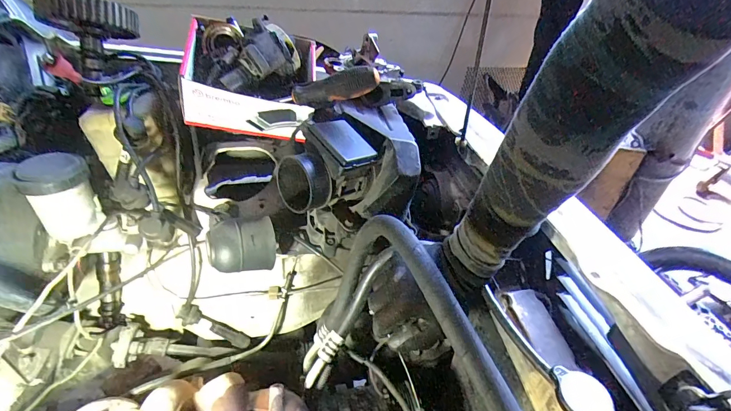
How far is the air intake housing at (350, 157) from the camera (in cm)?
48.4
